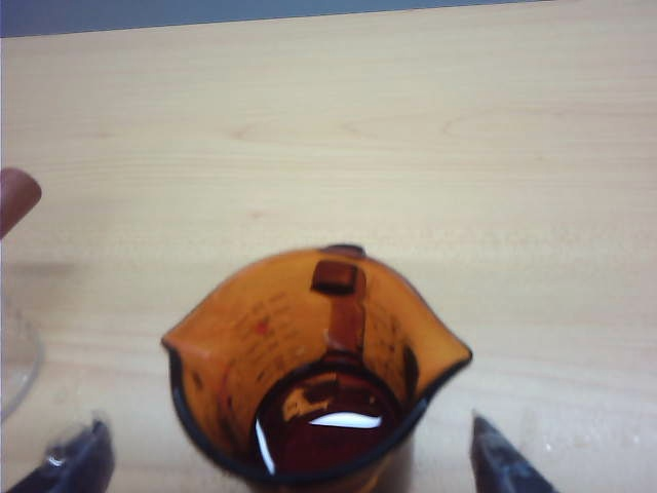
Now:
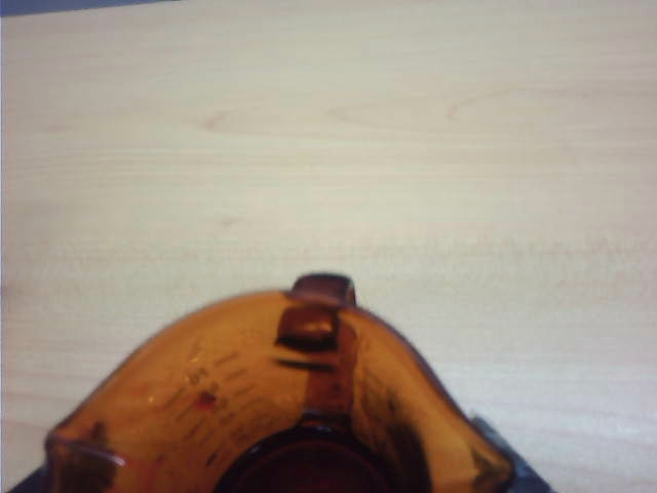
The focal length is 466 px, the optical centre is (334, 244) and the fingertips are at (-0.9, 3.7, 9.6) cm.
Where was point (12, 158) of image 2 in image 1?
[66, 160]
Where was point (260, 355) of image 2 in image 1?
[299, 297]
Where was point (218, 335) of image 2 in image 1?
[271, 279]
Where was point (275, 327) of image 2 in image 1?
[311, 275]
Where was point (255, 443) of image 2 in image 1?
[290, 369]
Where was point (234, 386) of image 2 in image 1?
[280, 319]
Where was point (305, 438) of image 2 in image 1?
[326, 371]
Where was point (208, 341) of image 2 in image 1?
[265, 283]
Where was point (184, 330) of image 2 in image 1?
[248, 273]
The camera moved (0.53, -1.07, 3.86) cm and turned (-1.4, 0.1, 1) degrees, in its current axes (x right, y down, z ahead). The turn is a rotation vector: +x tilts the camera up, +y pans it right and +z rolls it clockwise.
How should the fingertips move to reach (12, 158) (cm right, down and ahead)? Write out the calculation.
In image 1: (66, 160)
Lens distortion: small
With the camera's turn undone = (66, 160) rotated by (1.4, -0.1, -1) degrees = (62, 153)
Shift in x = 62 - 12 = 50 px
Pixels from centre = 62 - 334 = -272 px
Depth = (focal length · move right - pixels from centre · move ahead) / shift = (466 · 0.53 - (-272) · 3.86) / 50 = (246.98 - (-1049.92)) / 50 = 1296.9 / 50 = 25.9 cm
Right of the camera = (x - centre x) · depth / focal length = (12 - 334) · 25.9 / 466 = -17.9 cm
Down from the camera = (y - centre y) · depth / focal length = (158 - 244) · 25.9 / 466 = -4.8 cm
Offset = (right, down, depth) - fingertips = (-17.9, -4.8, 25.9) - (-0.9, 3.7, 9.6) = (-17.0, -8.5, 16.3) cm
Would the fingertips close on that exact spot? no
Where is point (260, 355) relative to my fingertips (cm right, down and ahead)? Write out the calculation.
In image 1: (299, 297)
Lens distortion: small
With the camera's turn undone = (299, 297) rotated by (1.4, -0.1, -1) degrees = (299, 286)
Shift in y = 286 - 355 = -69 px
Pixels from centre = 286 - 244 = 42 px
Depth = (focal length · move down - pixels from centre · move ahead) / shift = (466 · (-1.07) - 42 · 3.86) / (-69) = (-498.62 - 162.12) / (-69) = -660.74 / (-69) = 9.6 cm
Right of the camera = (x - centre x) · depth / focal length = (260 - 334) · 9.6 / 466 = -1.5 cm
Down from the camera = (y - centre y) · depth / focal length = (355 - 244) · 9.6 / 466 = 2.3 cm
Offset = (right, down, depth) - fingertips = (-1.5, 2.3, 9.6) - (-0.9, 3.7, 9.6) = (-0.6, -1.4, 0.0) cm
Would the fingertips close on that exact spot? maybe
